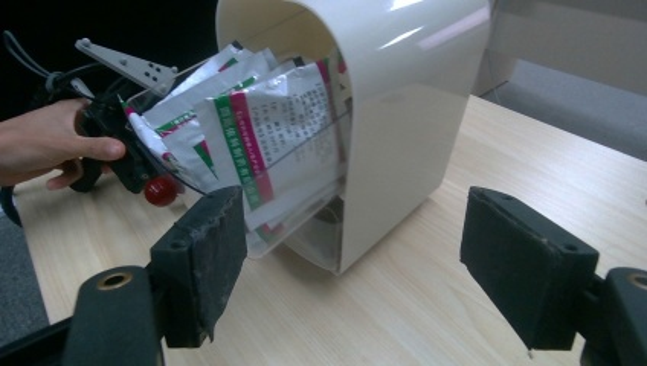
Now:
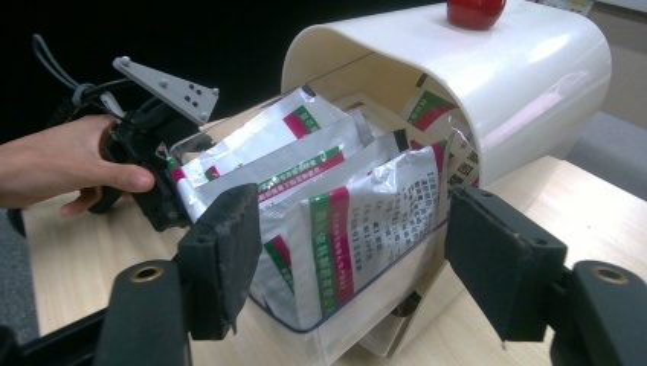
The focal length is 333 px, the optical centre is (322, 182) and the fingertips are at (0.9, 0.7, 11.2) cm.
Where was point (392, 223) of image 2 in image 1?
[291, 123]
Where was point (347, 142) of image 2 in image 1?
[260, 73]
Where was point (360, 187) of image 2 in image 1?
[254, 90]
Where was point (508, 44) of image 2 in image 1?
out of view
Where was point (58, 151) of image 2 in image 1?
[38, 130]
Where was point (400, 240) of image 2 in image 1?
[301, 137]
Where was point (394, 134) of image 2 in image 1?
[294, 61]
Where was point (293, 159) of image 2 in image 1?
[217, 88]
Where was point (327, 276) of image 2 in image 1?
[242, 165]
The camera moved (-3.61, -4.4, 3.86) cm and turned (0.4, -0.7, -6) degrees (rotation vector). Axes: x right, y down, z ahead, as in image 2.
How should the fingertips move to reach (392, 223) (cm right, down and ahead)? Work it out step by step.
In image 1: (291, 123)
Lens distortion: small
Without the rotation = (291, 123) rotated by (-0.4, 0.7, 6) degrees = (301, 123)
Disparity in y = 123 - 223 = -100 px
Pixels from centre = 123 - 182 = -59 px
Depth = (focal length * move down - pixels from centre * move ahead) / disparity = (333 * (-4.4) - (-59) * 3.86) / (-100) = (-1465.2 - (-227.74)) / (-100) = -1237.46 / (-100) = 12.4 cm
Right of the camera = (x - centre x) * depth / focal length = (392 - 322) * 12.4 / 333 = 2.6 cm
Down from the camera = (y - centre y) * depth / focal length = (223 - 182) * 12.4 / 333 = 1.5 cm
From the fingertips = (right, down, depth) - fingertips = (2.6, 1.5, 12.4) - (0.9, 0.7, 11.2) = (1.7, 0.8, 1.2) cm
Between the fingers? maybe
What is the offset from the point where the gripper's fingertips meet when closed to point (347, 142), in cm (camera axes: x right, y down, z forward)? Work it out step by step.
In image 1: (260, 73)
Lens distortion: small
Without the rotation = (260, 73) rotated by (-0.4, 0.7, 6) degrees = (276, 70)
Disparity in y = 70 - 142 = -72 px
Pixels from centre = 70 - 182 = -112 px
Depth = (focal length * move down - pixels from centre * move ahead) / disparity = (333 * (-4.4) - (-112) * 3.86) / (-72) = (-1465.2 - (-432.32)) / (-72) = -1032.88 / (-72) = 14.3 cm
Right of the camera = (x - centre x) * depth / focal length = (347 - 322) * 14.3 / 333 = 1.1 cm
Down from the camera = (y - centre y) * depth / focal length = (142 - 182) * 14.3 / 333 = -1.7 cm
From the fingertips = (right, down, depth) - fingertips = (1.1, -1.7, 14.3) - (0.9, 0.7, 11.2) = (0.2, -2.4, 3.1) cm
Between the fingers? no
